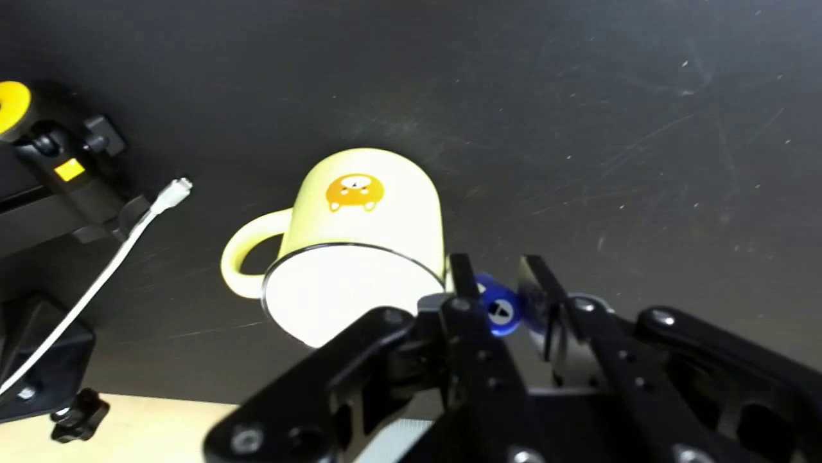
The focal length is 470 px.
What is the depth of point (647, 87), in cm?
24.3
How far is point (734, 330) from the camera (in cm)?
39.3
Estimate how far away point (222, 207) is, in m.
0.31
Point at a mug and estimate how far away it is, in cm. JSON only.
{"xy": [361, 258], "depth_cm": 20.7}
